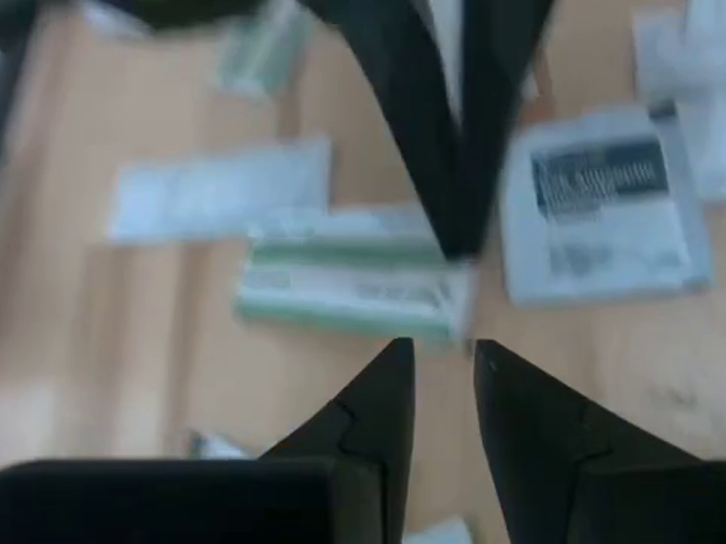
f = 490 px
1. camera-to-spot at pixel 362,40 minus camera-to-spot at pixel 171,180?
-95 millimeters
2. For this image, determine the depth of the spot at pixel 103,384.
177 millimeters
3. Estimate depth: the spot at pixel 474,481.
128 millimeters
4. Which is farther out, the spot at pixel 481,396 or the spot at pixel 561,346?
The spot at pixel 561,346
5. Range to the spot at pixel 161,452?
161 millimeters
